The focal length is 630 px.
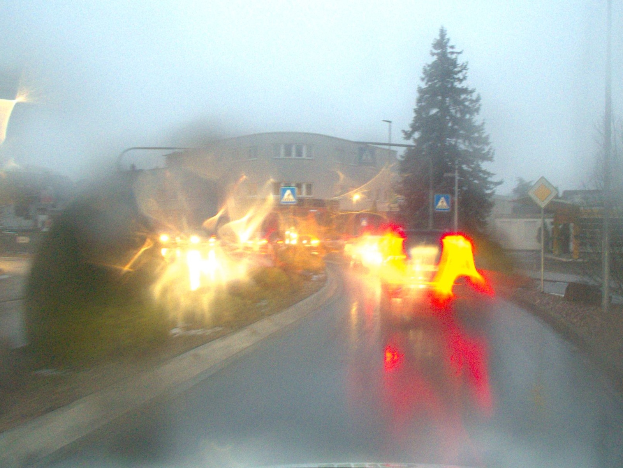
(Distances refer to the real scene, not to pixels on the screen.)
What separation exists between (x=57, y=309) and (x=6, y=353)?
110 centimetres

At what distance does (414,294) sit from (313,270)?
7.79m

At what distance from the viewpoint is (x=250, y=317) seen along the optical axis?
9919 millimetres

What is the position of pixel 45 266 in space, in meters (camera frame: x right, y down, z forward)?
(-2.78, 0.32, 6.69)

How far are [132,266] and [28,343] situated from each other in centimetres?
137

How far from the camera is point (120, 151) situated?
3454cm

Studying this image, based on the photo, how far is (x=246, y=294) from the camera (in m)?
10.5

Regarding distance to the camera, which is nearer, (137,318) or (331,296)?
(137,318)

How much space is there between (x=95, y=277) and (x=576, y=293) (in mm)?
11186

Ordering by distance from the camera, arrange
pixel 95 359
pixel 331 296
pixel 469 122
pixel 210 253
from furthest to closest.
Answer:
pixel 210 253, pixel 469 122, pixel 331 296, pixel 95 359

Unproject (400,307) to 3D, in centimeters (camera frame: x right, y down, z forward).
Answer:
(177, 138, 1239)

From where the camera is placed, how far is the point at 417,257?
40.8ft

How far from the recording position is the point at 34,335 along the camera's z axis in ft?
22.2

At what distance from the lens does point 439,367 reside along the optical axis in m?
12.2

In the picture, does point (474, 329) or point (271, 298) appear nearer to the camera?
point (271, 298)

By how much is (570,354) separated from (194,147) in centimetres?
3034

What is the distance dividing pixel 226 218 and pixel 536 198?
52.9 meters

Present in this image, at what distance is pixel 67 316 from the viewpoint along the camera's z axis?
6490 millimetres

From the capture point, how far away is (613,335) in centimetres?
893

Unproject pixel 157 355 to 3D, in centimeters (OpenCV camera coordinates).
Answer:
(-171, 129, 710)

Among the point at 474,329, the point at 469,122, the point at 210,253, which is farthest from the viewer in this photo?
the point at 210,253

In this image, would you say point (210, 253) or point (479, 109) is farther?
point (210, 253)

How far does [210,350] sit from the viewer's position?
7569 millimetres
